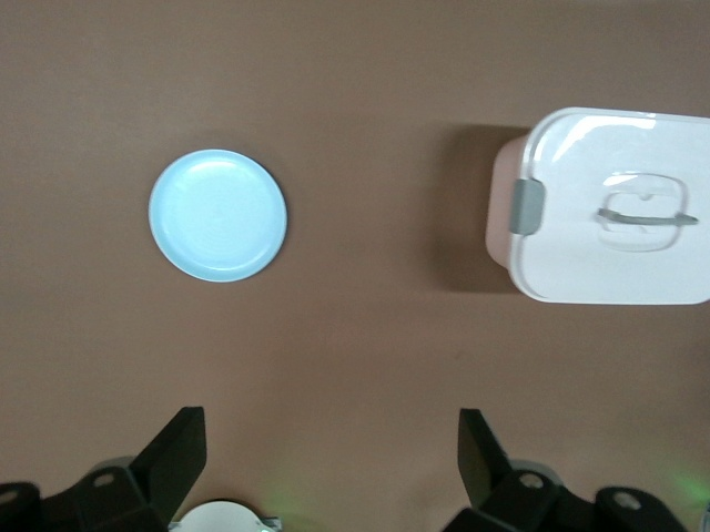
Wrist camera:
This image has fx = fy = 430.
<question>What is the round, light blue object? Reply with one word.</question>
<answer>Plate</answer>
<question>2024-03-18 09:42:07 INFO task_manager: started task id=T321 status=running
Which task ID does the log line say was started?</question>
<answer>The log line says task T321 was started.</answer>
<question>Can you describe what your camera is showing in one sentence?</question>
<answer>A light blue plate and a lidded white and pink container sit on a plain brown surface, with black gripper fingers and part of a round white object along the bottom edge.</answer>
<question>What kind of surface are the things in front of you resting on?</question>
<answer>A plain brown surface</answer>
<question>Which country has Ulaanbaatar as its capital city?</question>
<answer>Mongolia</answer>
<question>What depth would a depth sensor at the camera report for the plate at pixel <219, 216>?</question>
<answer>615 millimeters</answer>
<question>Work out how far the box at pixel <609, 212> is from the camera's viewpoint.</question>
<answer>531 millimeters</answer>
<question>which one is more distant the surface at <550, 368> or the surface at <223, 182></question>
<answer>the surface at <550, 368></answer>
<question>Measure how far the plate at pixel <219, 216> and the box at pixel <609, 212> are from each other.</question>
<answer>519 millimeters</answer>
